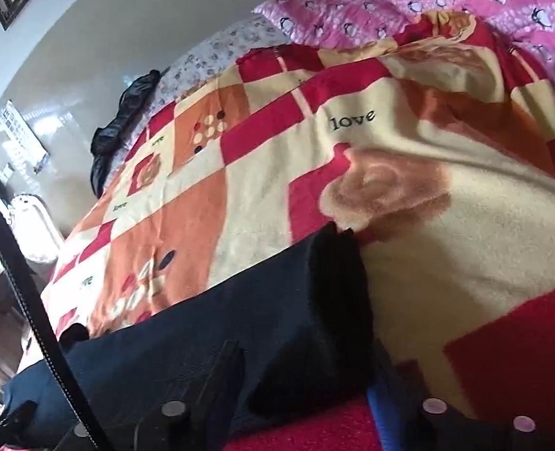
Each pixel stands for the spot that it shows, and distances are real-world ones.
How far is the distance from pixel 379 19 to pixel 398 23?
2.63 inches

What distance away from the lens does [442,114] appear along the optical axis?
0.904 ft

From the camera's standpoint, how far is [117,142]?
1.143 metres

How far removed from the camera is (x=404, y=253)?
0.151m

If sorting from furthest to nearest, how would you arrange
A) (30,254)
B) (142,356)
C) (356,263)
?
1. (30,254)
2. (142,356)
3. (356,263)

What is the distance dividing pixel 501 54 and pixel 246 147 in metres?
0.462

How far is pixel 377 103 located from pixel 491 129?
6.87 inches

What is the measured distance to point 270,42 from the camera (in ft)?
3.119

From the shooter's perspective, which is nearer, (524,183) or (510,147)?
(524,183)

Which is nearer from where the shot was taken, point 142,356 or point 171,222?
point 142,356

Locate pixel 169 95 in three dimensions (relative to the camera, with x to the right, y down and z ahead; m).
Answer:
(-0.415, -0.508, 1.068)

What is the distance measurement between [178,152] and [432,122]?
76.5cm

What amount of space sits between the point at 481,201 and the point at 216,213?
28.8cm

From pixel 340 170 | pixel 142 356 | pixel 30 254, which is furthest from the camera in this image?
pixel 30 254

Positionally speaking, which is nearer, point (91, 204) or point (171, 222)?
point (171, 222)

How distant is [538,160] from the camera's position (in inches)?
11.72

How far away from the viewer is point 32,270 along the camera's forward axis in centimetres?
150.5

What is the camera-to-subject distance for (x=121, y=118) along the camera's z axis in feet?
3.588

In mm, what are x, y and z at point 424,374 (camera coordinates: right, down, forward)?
(54, 53, 95)

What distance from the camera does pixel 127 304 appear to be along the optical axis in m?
0.327

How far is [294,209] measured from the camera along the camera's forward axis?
10.58 inches

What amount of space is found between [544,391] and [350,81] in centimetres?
39.8

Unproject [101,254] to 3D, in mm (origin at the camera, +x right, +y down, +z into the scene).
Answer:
(-316, 41, 490)
